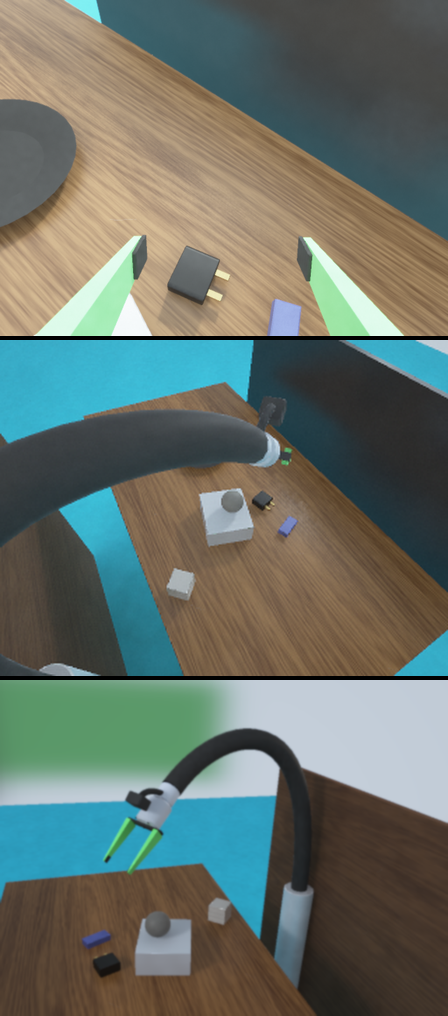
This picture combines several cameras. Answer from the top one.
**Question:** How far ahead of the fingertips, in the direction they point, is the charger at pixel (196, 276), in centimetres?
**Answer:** About 16 centimetres

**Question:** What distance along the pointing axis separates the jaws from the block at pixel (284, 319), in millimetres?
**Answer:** About 145 millimetres

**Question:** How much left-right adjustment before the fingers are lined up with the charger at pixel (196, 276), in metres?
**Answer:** Left by 0.03 metres

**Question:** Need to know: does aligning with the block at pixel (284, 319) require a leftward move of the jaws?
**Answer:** No

